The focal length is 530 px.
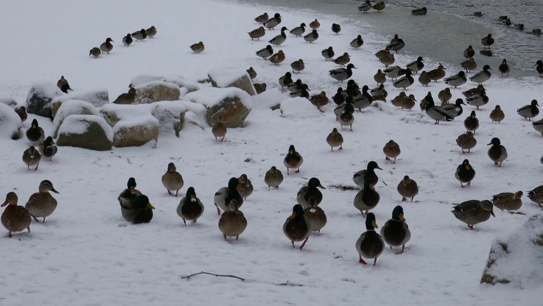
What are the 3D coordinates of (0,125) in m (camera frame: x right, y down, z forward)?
(-5.09, -0.51, 9.98)

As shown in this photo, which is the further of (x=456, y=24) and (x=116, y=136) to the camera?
(x=456, y=24)

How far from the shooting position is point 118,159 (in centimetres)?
977

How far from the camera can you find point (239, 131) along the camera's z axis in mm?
11734

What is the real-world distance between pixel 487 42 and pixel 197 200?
13531mm

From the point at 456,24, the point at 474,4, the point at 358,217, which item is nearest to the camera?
the point at 358,217

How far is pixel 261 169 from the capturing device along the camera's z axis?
32.4ft

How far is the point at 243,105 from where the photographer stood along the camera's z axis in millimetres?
11641

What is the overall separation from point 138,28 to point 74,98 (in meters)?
8.66

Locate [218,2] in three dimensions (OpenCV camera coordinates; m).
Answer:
(-2.42, -6.84, 24.19)

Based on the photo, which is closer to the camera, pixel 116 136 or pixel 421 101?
pixel 116 136

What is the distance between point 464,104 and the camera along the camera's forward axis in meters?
12.9

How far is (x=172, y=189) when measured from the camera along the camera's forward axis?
8383mm

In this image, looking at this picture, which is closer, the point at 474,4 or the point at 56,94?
the point at 56,94

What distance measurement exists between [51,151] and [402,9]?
18.7 m

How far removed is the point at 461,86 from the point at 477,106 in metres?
1.86

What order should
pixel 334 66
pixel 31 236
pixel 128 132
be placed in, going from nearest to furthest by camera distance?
pixel 31 236
pixel 128 132
pixel 334 66

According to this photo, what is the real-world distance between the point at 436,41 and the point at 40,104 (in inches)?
517

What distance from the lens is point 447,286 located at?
5742 millimetres

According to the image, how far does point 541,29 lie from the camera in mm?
20172

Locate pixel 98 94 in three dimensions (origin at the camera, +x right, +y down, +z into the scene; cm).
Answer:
(-376, -127, 1156)

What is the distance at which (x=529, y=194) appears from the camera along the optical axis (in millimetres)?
8016

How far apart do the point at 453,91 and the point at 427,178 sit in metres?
5.87
